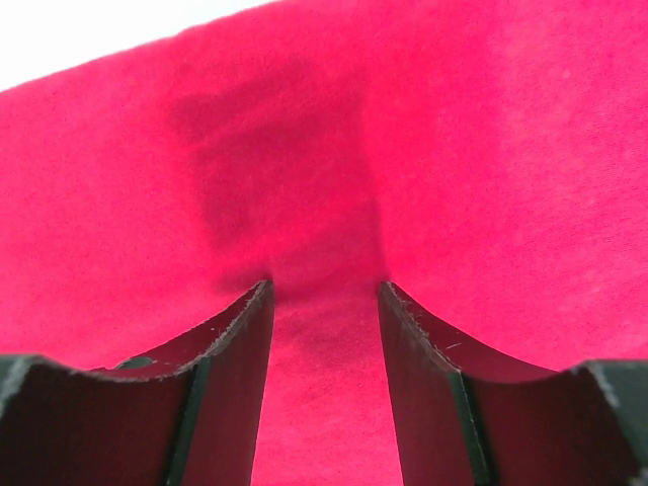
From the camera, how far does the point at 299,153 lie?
0.143 m

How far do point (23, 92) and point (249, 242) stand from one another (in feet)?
0.321

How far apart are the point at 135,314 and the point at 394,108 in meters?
0.130

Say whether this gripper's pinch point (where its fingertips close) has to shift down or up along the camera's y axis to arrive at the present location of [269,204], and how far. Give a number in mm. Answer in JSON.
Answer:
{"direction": "up", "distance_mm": 33}

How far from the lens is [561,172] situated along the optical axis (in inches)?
5.48

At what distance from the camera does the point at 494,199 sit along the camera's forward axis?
143 millimetres

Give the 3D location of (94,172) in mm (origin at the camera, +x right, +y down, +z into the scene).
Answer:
(-87, -28, 149)

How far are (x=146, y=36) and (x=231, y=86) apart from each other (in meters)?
0.035

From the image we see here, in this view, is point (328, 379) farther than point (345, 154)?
Yes

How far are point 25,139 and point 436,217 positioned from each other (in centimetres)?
15.6

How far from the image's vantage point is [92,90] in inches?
5.60

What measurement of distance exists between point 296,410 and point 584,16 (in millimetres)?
179

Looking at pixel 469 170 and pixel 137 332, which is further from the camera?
pixel 137 332

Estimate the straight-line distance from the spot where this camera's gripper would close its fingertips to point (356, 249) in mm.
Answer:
20

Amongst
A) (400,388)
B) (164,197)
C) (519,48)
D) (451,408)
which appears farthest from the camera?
(164,197)

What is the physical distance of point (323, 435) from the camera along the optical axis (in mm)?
171

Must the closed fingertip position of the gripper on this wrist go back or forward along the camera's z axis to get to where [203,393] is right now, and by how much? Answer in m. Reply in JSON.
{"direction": "back", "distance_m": 0.080}

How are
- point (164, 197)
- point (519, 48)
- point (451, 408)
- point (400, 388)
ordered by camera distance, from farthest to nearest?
1. point (164, 197)
2. point (519, 48)
3. point (400, 388)
4. point (451, 408)

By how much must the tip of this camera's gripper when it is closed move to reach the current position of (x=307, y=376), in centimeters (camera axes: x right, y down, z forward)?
(-0.6, 3.7, 1.5)

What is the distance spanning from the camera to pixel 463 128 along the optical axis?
137 mm

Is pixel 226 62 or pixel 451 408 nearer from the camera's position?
pixel 451 408

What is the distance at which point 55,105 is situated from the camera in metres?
0.144

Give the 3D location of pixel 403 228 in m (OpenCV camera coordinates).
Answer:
(0.029, -0.007, 0.147)

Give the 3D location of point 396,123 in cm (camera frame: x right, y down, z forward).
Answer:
(2.5, -4.3, 13.8)

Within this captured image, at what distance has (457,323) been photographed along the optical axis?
156mm

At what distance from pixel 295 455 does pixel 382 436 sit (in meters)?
0.039

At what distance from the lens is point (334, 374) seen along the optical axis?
0.164 meters
